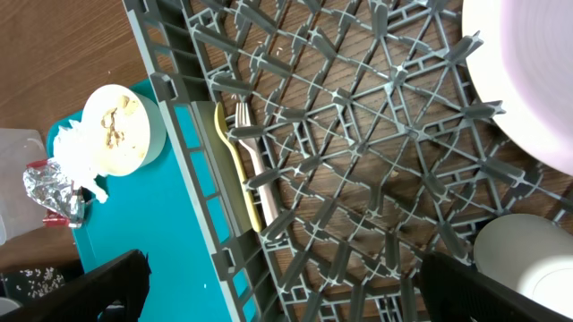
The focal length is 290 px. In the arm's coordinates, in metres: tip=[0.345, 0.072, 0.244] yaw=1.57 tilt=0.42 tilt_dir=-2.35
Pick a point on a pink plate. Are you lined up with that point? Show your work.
Pink plate: pixel (520, 65)
Spot straight below the gripper: (351, 163)
Offset right in the image ≈ 0.141 m
Offset up in the image ≈ 0.095 m
Image right, in the arm's axes = (cos(yaw), sin(yaw)) = (cos(1.57), sin(1.57)) = (0.001, 1.000)
Image up, in the arm's axes = (-sin(yaw), cos(yaw)) = (-1.000, 0.001)
Move = offset right * image right + offset up * image up = 0.141 * (0.001, 1.000) + 0.095 * (-1.000, 0.001) = (-0.095, 0.141) m
Target = tip + move = (0.345, 0.072) + (-0.095, 0.141) = (0.250, 0.213) m
Distance to move = sqrt((-0.095)^2 + 0.141^2) = 0.170 m
Lined up (within 0.02 m)? 0.170 >= 0.02, so no
